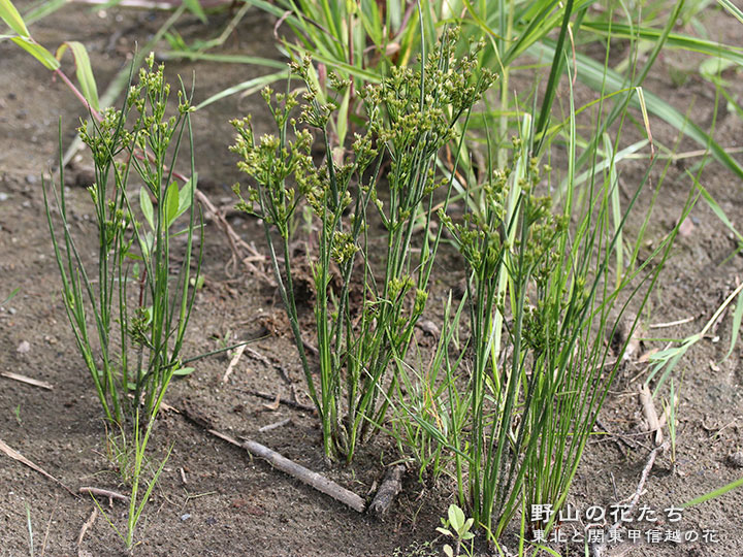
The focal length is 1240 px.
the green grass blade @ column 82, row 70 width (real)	1.1 cm
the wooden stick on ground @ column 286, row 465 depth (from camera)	80.1 cm
